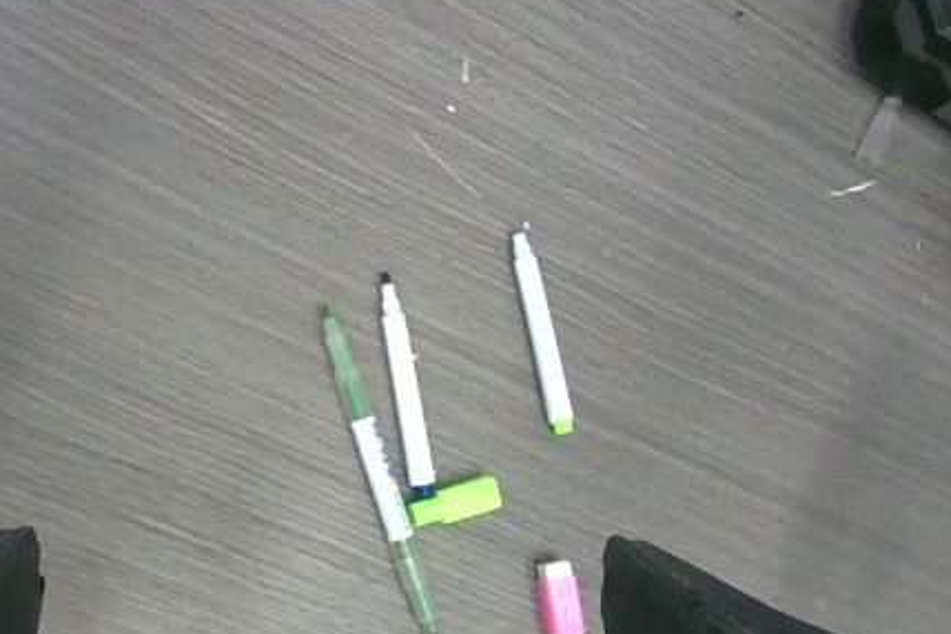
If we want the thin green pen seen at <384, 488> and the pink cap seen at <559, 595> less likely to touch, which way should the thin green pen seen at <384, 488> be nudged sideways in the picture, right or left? left
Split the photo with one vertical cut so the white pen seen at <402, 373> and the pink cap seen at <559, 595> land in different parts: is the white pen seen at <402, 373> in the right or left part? left
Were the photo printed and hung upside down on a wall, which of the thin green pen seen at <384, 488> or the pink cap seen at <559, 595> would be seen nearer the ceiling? the pink cap
